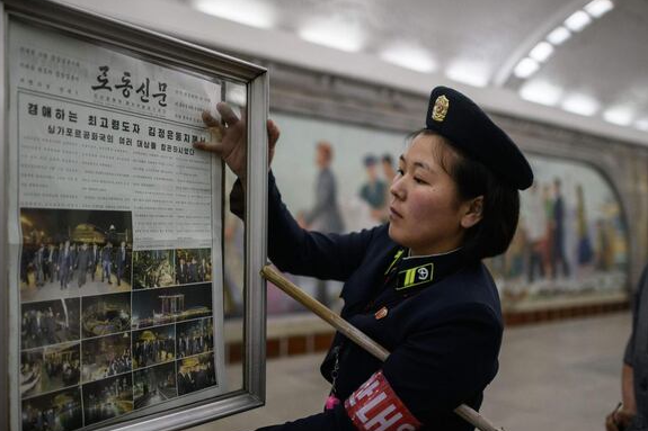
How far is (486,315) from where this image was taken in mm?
1070

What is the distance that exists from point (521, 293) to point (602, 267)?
2.51 m

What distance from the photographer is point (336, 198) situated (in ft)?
21.1

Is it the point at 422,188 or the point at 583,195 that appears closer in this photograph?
the point at 422,188

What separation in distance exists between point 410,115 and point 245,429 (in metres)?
4.55

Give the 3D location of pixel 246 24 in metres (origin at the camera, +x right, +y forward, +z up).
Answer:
(-0.74, 5.49, 1.83)

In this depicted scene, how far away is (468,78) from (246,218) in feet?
22.7

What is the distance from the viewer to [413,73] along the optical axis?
22.3ft

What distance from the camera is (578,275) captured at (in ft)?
31.3

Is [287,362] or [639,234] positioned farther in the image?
[639,234]

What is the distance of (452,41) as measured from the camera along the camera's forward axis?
687 cm

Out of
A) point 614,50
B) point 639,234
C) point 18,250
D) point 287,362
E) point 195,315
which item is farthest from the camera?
point 639,234

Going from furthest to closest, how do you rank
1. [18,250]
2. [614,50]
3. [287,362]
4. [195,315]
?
1. [614,50]
2. [287,362]
3. [195,315]
4. [18,250]

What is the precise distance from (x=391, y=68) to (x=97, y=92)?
19.5ft

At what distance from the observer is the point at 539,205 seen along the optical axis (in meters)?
8.92

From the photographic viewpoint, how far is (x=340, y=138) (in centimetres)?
647

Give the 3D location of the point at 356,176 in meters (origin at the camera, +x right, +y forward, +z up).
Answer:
(0.38, 6.61, 0.46)

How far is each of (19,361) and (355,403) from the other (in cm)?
57

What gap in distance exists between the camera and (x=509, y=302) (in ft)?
27.0

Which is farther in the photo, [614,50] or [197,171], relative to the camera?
[614,50]

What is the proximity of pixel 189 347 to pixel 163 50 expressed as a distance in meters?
0.56

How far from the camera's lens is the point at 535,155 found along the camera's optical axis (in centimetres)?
876

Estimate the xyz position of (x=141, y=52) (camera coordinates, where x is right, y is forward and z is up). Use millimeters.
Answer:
(-327, 1027, 292)
